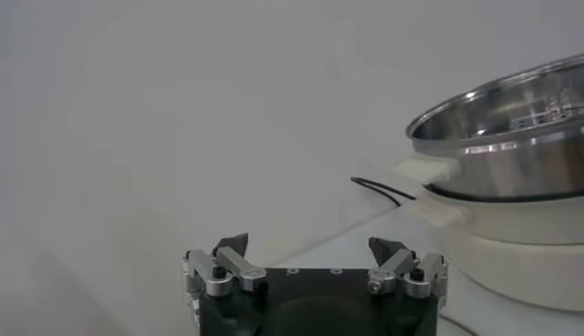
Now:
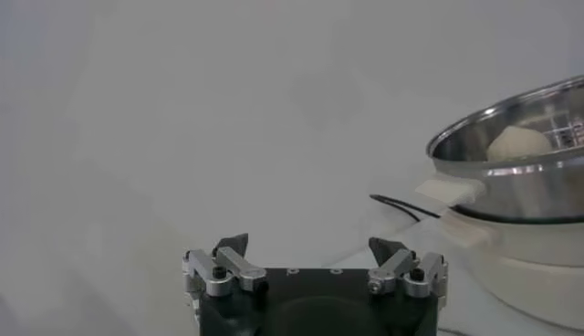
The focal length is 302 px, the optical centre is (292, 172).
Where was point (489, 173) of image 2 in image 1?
[466, 151]
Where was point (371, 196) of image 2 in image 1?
[352, 179]
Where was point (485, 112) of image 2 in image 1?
[466, 96]
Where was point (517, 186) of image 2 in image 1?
[492, 164]
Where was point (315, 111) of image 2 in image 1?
[297, 91]
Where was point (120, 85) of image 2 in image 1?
[91, 55]
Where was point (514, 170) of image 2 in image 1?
[489, 148]
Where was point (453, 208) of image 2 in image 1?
[428, 188]
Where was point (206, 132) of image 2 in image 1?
[183, 109]
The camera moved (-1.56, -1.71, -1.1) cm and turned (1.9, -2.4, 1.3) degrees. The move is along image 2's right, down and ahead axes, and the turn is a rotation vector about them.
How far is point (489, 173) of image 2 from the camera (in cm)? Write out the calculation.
Match in image 1: (466, 151)
Lens distortion: small
With the camera's turn undone = (466, 151) rotated by (-1.9, 2.4, -1.3) degrees = (482, 156)
Disparity in y = 156 - 173 = -17 px
Pixels from centre = 156 - 172 = -16 px
Depth = (focal length * move down - pixels from centre * move ahead) / disparity = (302 * (-1.71) - (-16) * (-1.1)) / (-17) = (-516.42 - 17.6) / (-17) = -534.02 / (-17) = 31.4 cm
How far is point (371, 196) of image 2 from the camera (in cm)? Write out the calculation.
Match in image 1: (352, 179)
Lens distortion: small
With the camera's turn undone = (352, 179) rotated by (-1.9, 2.4, -1.3) degrees = (366, 188)
Disparity in y = 188 - 196 = -8 px, too small to triangulate
Depth by eye ~ 66.5 cm
